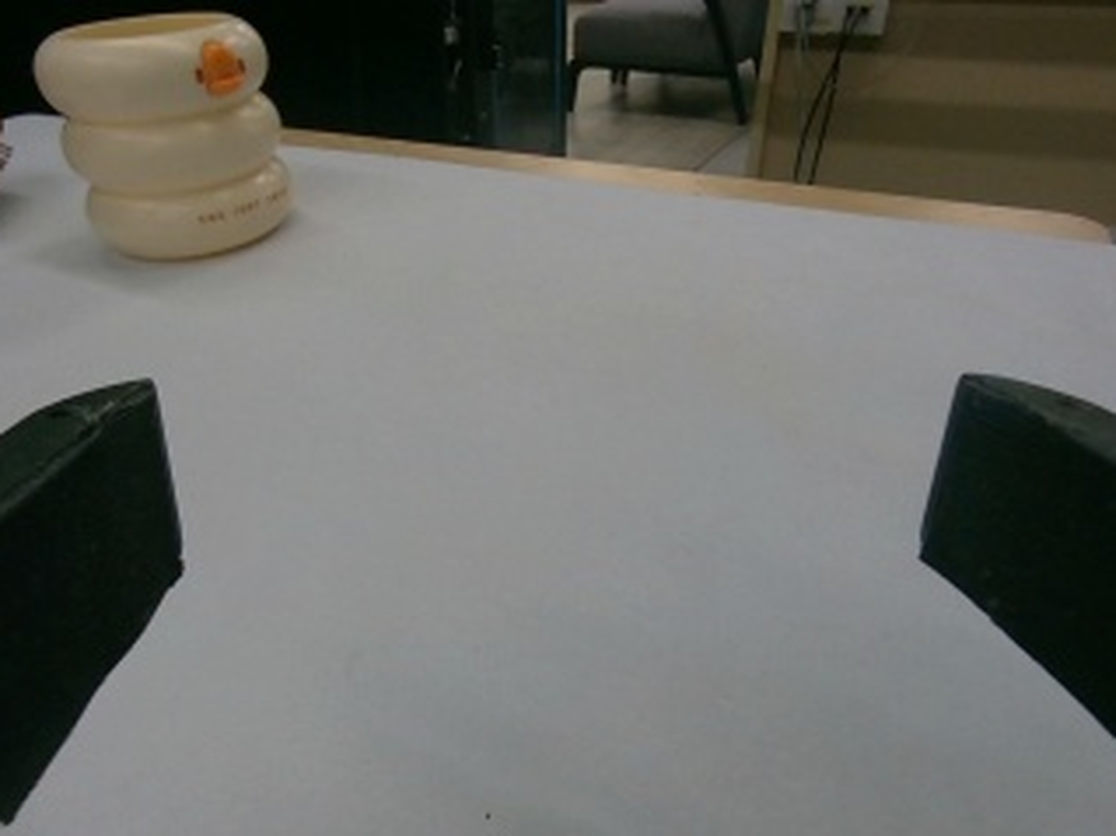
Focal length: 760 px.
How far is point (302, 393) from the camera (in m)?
0.27
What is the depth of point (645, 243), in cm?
36.5
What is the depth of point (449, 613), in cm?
18.4
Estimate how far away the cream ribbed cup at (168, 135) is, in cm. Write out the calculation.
Physical size ≈ 10.0 cm
Edges: (65, 156), (278, 113)
Apparent size = √((278 - 65)² + (156 - 113)²) = 217 px
Depth = focal length × physical size / apparent size = 760 × 10.0 / 217 = 35.0 cm
